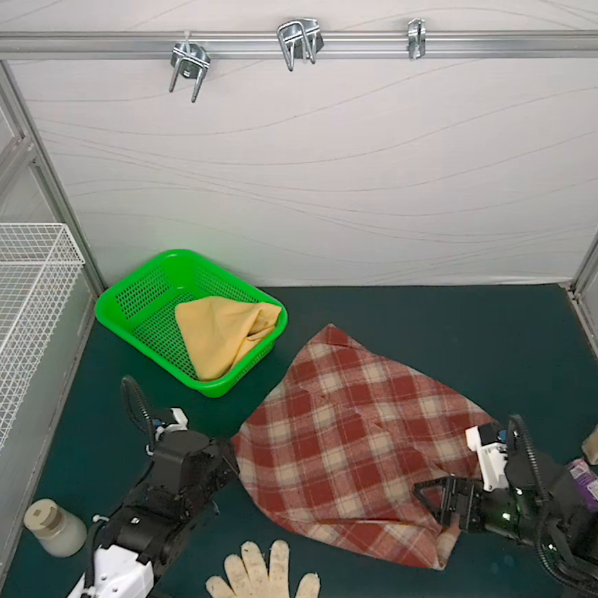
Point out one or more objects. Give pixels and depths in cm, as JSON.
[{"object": "yellow tan skirt", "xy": [221, 328], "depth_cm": 107.5}, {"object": "green plastic basket", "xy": [142, 308], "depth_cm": 117.6}, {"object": "small beige bottle left side", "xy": [48, 522], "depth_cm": 76.4}]
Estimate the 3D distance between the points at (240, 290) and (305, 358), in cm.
21.4
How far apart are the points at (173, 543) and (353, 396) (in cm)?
50.6
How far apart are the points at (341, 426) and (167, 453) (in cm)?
43.0
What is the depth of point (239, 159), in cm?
100.5
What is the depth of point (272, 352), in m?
1.101
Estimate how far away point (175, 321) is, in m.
1.158
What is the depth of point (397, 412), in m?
0.999
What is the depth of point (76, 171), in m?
1.021
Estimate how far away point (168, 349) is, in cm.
111.6
